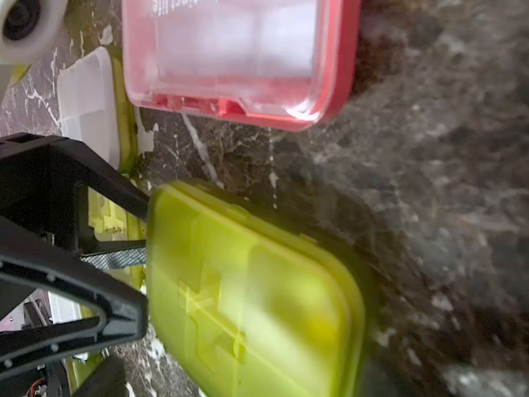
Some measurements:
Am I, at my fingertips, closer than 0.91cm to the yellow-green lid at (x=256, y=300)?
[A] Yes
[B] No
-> B
